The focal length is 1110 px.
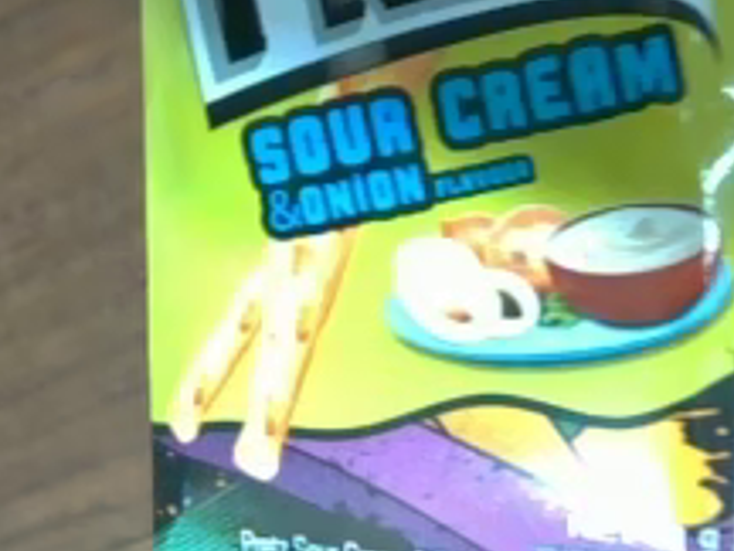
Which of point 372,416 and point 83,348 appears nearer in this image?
point 372,416

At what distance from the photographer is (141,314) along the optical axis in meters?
0.181

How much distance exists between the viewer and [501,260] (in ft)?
0.435

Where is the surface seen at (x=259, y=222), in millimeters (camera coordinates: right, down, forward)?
(-13, -7, 140)

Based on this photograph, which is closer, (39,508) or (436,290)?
(436,290)

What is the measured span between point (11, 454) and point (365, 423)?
78 mm

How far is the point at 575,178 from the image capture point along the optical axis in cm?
12.8

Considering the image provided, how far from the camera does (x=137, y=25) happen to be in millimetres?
170

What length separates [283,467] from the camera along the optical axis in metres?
0.148

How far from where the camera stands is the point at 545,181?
129 millimetres

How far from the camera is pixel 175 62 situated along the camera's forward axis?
140 millimetres

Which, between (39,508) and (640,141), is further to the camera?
(39,508)

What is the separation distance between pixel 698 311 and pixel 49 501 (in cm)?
11.7

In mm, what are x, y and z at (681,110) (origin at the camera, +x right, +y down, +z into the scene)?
(37, -19, 124)

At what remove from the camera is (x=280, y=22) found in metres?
0.134

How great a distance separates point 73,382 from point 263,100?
0.072 meters

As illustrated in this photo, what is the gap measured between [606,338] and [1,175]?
0.340ft

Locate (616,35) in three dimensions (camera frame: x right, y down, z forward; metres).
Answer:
(0.029, -0.028, 0.124)

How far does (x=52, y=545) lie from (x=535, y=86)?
0.119 metres

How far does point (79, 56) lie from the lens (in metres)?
0.174

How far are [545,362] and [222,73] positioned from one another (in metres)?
0.053
